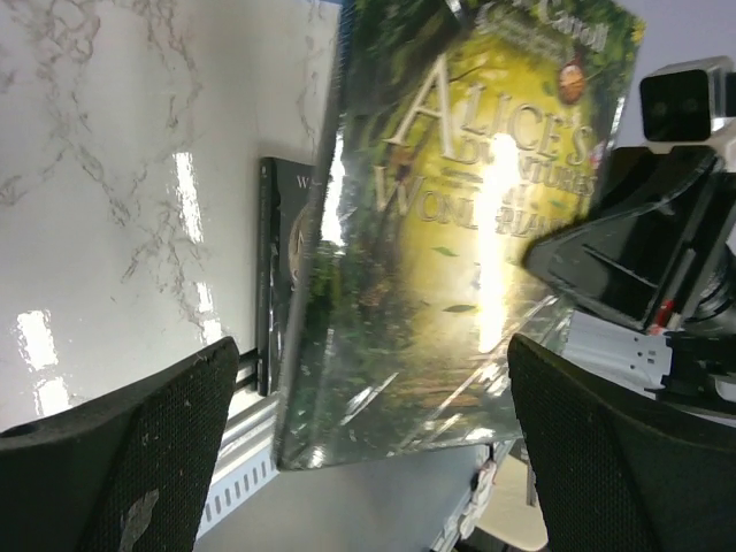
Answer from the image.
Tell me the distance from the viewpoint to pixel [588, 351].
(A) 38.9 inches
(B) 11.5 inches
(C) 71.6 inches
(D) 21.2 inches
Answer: (D) 21.2 inches
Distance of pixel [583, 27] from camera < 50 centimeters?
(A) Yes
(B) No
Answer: (A) Yes
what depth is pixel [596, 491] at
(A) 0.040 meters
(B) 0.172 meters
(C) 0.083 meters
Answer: (C) 0.083 meters
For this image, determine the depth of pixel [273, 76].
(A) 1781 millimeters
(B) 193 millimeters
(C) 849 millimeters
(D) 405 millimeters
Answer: (D) 405 millimeters
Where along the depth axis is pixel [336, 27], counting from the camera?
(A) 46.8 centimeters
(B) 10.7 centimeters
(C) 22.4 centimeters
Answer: (A) 46.8 centimeters
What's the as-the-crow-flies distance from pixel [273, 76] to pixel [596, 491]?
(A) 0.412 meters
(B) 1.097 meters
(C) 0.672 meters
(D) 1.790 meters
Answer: (A) 0.412 meters
